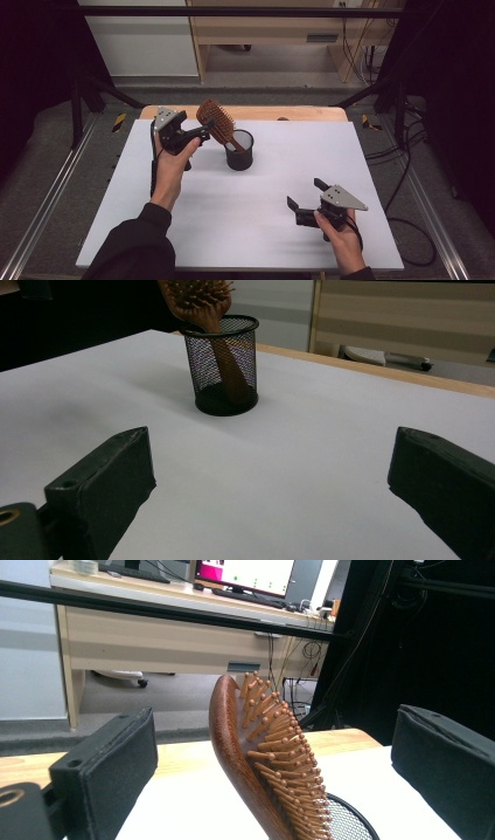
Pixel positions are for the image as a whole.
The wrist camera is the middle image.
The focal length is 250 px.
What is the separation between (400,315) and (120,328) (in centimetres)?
131.9

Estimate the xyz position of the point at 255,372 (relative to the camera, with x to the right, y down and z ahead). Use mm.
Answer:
(10, -58, 312)

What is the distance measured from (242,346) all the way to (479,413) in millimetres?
286

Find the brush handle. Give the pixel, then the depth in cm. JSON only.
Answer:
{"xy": [225, 362], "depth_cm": 27.7}

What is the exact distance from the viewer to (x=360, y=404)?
32.1cm

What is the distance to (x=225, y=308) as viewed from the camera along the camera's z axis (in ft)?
0.998

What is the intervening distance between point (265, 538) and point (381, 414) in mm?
211

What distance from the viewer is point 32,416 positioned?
32.2cm

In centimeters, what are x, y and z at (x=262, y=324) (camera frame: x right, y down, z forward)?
(9.6, -61.0, 161.0)

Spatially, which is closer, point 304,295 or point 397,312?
point 397,312

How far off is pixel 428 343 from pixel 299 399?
122.1 centimetres

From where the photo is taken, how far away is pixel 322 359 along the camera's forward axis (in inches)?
19.37

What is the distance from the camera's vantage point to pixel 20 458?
0.255 metres

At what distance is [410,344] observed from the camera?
124.2 cm

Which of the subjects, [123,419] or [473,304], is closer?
[123,419]

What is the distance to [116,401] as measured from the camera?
346mm

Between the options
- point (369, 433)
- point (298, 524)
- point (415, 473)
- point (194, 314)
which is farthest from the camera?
point (194, 314)

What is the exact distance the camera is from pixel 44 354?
36.40 inches
